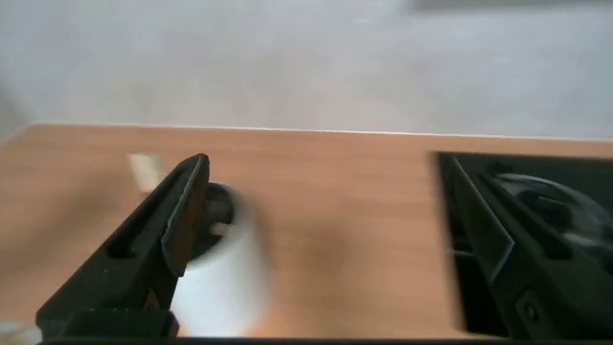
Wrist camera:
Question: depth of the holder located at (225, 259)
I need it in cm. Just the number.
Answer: 39

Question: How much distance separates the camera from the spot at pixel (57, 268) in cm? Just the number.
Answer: 63

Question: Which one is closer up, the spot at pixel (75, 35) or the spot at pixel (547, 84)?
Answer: spot at pixel (547, 84)

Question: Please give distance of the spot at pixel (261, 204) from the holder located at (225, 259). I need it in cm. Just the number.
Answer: 33

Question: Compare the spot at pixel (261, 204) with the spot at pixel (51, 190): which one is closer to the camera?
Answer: spot at pixel (261, 204)

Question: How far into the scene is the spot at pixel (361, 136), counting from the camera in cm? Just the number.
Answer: 83

